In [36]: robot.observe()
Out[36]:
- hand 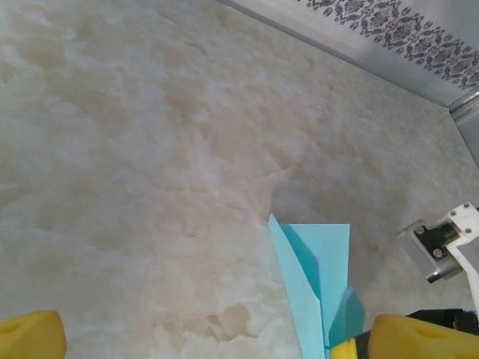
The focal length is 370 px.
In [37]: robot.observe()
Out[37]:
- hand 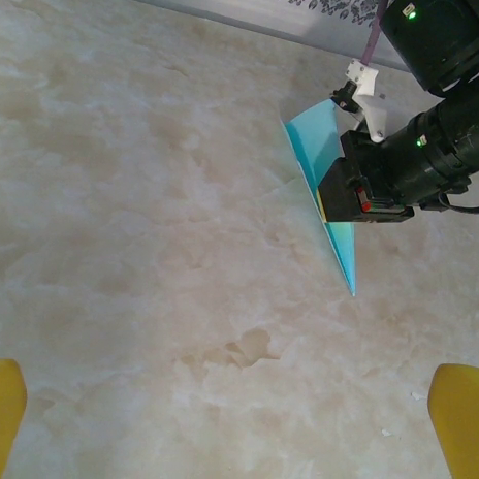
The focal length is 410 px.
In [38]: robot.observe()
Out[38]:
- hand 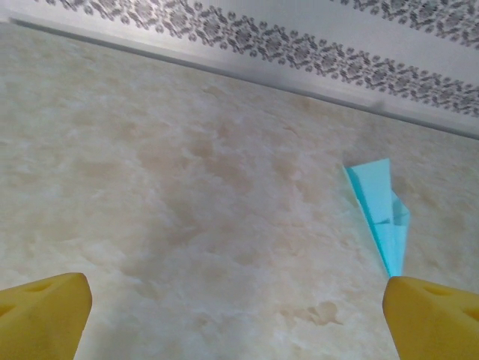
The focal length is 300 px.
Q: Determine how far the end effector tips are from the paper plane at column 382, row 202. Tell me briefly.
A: 16 inches in a straight line.
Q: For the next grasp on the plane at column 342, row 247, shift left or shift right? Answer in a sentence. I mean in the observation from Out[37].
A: For the plane at column 342, row 247, it's right.
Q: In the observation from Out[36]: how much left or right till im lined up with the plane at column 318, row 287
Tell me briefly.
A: Looks like 3 inches to the right.
